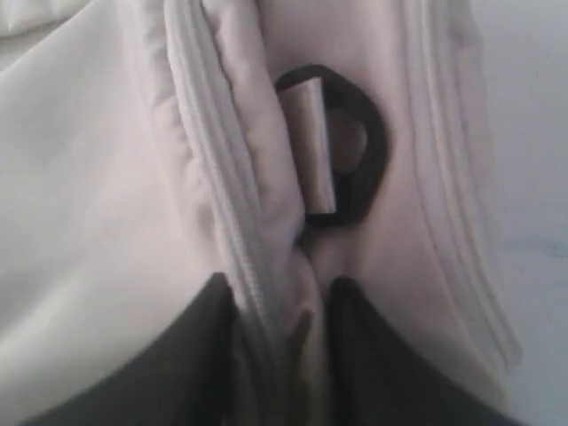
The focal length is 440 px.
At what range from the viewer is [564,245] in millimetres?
236

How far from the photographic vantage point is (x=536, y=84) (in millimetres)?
256

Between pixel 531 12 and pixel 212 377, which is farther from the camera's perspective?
pixel 531 12

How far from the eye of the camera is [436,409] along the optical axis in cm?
6.4

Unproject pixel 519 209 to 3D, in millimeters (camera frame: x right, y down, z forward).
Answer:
(131, 8, 244)

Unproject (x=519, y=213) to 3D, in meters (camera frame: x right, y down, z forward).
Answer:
(0.131, 0.011, 0.244)

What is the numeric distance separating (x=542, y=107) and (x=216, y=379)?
24.6 centimetres

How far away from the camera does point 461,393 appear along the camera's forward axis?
70 millimetres

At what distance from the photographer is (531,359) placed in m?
0.229

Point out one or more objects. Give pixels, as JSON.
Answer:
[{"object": "black D-ring", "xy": [355, 146]}]

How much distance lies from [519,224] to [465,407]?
20.7 cm

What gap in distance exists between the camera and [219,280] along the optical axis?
0.360 feet

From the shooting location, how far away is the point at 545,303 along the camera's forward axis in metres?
0.232

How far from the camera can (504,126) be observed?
10.04 inches

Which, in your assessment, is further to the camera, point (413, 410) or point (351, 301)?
point (351, 301)

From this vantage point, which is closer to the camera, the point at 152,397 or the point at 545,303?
the point at 152,397

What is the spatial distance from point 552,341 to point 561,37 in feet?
0.565
